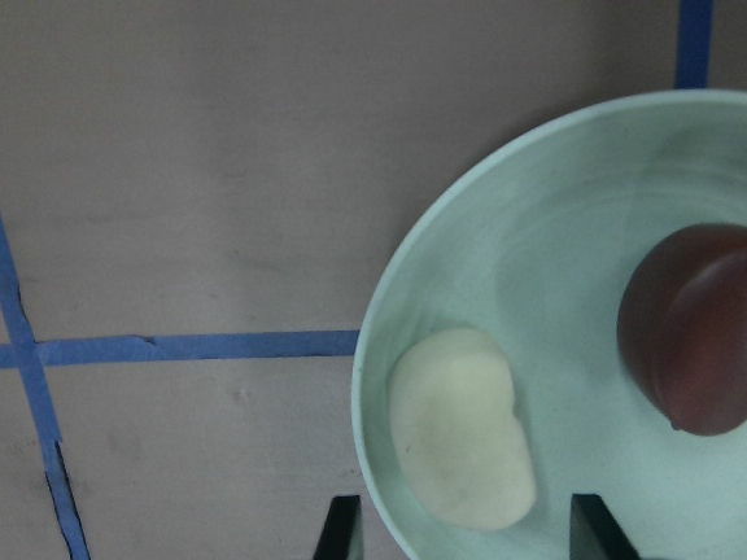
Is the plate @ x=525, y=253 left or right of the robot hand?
Right
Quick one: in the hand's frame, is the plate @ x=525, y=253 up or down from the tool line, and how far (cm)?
7 cm up
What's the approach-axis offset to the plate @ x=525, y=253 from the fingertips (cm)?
5 cm
